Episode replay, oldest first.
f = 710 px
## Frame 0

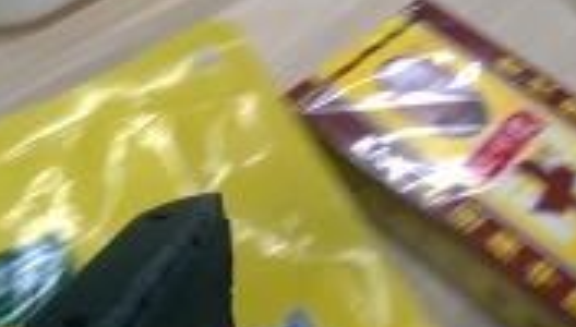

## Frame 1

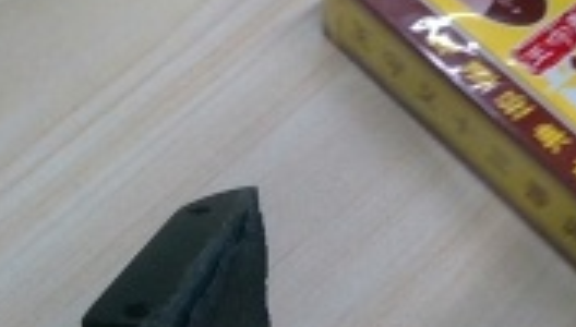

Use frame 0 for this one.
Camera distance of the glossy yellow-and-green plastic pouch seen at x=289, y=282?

The z-distance from the camera to the glossy yellow-and-green plastic pouch seen at x=289, y=282 is 15.8cm.

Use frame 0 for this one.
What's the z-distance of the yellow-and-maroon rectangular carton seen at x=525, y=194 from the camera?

The depth of the yellow-and-maroon rectangular carton seen at x=525, y=194 is 16.4cm.

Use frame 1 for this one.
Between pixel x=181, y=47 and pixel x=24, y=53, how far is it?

From pixel x=24, y=53 to pixel x=181, y=47 it is 3.7cm.

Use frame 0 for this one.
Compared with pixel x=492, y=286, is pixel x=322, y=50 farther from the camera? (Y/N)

Y

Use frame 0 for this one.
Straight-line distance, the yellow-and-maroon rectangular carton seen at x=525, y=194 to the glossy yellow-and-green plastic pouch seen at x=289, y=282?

From the yellow-and-maroon rectangular carton seen at x=525, y=194 to the glossy yellow-and-green plastic pouch seen at x=289, y=282 it is 6.0cm.

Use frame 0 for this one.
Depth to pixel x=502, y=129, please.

Looking through the camera, pixel x=502, y=129 is about 17.6cm away.

